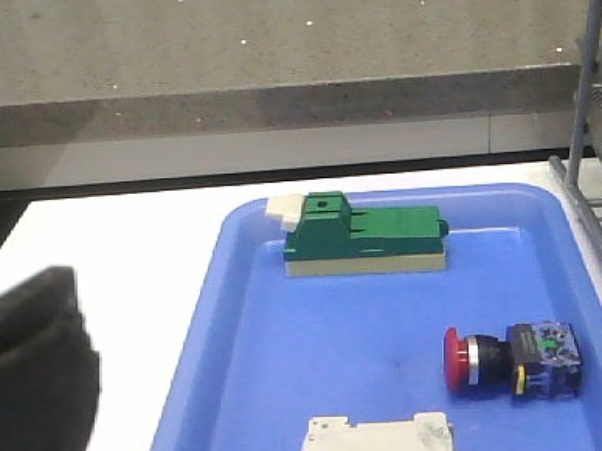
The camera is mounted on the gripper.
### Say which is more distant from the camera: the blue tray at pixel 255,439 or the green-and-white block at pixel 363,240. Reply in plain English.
The green-and-white block sits farther back.

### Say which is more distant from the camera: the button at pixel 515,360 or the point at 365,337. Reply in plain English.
The point at 365,337 sits farther back.

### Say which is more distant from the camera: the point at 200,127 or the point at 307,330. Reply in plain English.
The point at 200,127 sits farther back.

